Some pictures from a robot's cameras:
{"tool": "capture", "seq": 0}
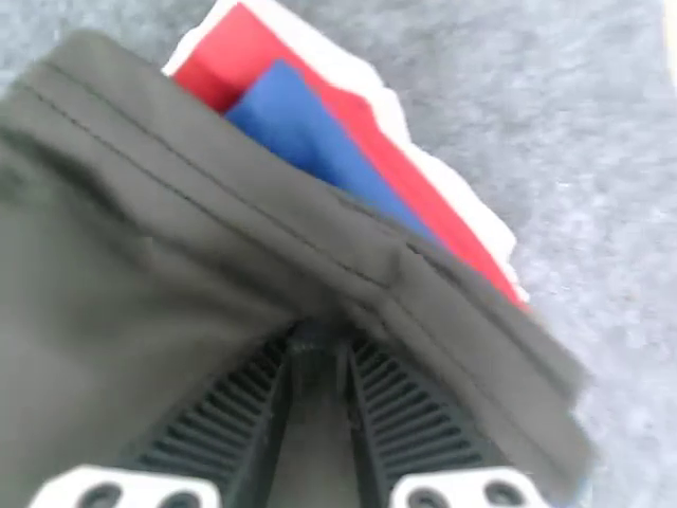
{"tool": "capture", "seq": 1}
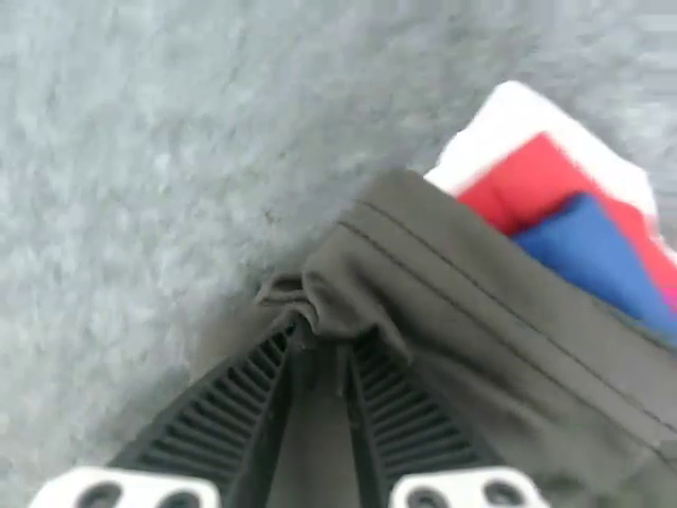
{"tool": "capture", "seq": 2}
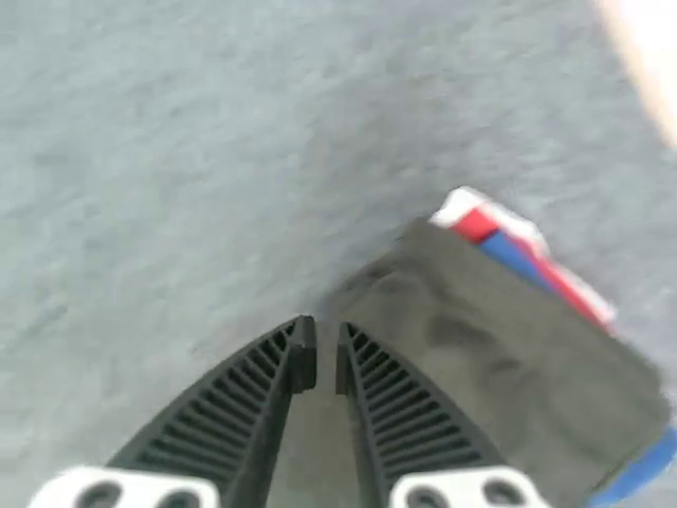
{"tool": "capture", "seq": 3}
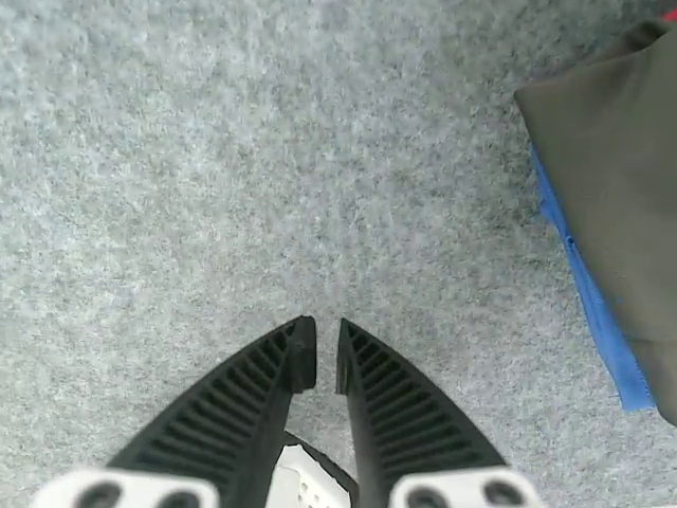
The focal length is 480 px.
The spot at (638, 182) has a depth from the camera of 159 mm.
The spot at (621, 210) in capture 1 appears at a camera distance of 127 mm.
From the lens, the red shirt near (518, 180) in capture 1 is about 122 mm away.
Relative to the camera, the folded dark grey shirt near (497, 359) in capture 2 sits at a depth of 235 mm.
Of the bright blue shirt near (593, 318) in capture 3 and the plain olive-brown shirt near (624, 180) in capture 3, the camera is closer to the plain olive-brown shirt.
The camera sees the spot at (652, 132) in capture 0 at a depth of 203 mm.
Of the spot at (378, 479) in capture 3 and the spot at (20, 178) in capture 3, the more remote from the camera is the spot at (20, 178) in capture 3.
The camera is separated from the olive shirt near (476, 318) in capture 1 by 111 mm.
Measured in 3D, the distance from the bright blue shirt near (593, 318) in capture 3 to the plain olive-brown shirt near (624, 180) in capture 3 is 73 mm.
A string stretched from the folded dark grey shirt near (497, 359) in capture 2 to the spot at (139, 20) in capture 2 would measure 281 mm.
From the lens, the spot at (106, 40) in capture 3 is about 194 mm away.
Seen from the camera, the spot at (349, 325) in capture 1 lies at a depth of 119 mm.
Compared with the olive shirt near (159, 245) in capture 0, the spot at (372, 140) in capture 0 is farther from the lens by 21 mm.
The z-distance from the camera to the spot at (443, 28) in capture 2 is 318 mm.
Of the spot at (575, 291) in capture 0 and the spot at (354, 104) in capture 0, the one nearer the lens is the spot at (354, 104) in capture 0.
